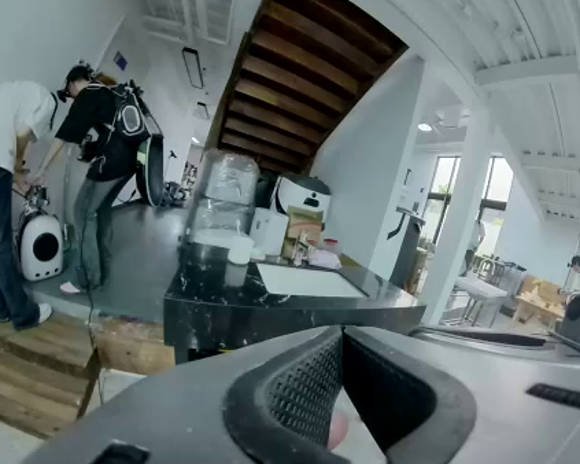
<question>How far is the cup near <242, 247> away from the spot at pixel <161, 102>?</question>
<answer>Approx. 12 feet</answer>
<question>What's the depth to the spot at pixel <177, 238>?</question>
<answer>Approx. 9 feet</answer>
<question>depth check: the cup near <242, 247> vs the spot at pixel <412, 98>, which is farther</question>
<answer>The spot at pixel <412, 98></answer>
